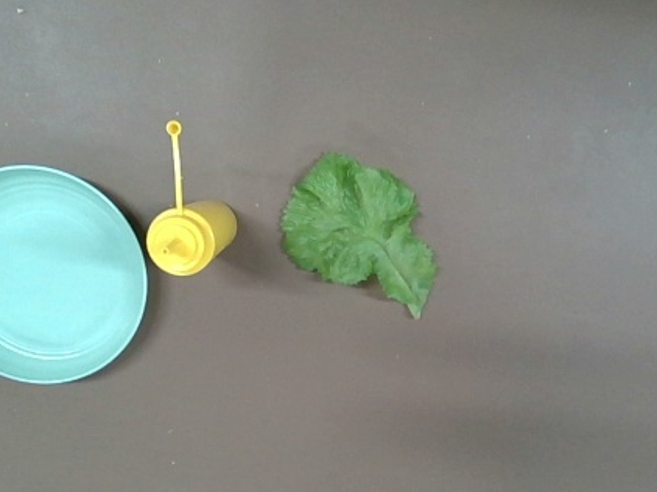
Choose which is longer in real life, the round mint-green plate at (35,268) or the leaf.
round mint-green plate
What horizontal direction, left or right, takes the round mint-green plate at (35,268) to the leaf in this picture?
right
